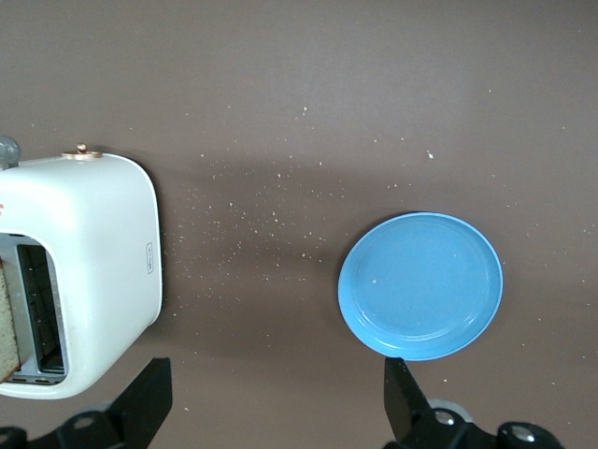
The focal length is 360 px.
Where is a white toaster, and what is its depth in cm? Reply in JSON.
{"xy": [89, 271], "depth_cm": 31.7}
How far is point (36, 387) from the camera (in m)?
0.341
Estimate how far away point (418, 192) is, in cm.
43.1
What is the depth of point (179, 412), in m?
0.542
